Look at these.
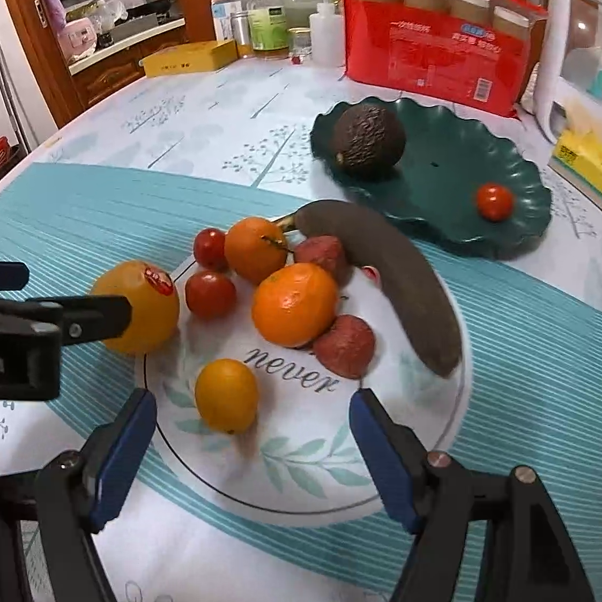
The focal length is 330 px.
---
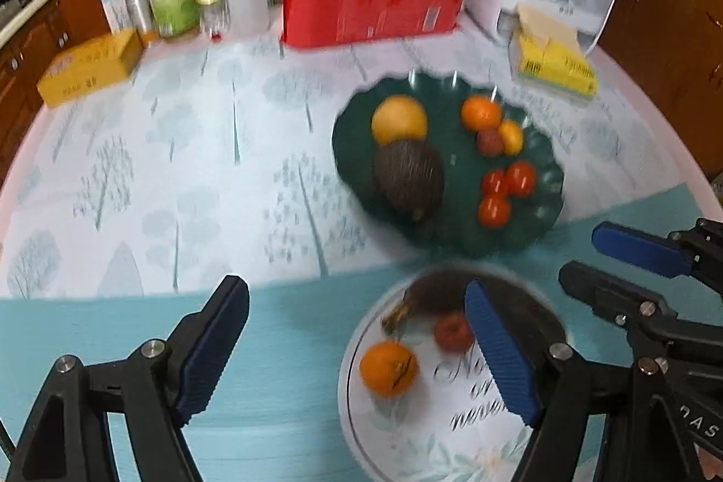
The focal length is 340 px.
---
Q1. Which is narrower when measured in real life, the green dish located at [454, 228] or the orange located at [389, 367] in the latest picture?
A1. The orange

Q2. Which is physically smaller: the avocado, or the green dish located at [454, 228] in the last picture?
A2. The avocado

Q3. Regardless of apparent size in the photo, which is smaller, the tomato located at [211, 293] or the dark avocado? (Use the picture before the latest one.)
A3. The tomato

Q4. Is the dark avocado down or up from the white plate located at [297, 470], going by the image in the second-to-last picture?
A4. Up

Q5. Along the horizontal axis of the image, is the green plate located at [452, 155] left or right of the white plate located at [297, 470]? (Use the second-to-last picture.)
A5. Right

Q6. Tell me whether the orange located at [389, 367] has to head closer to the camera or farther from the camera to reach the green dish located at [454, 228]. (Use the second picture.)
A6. Farther

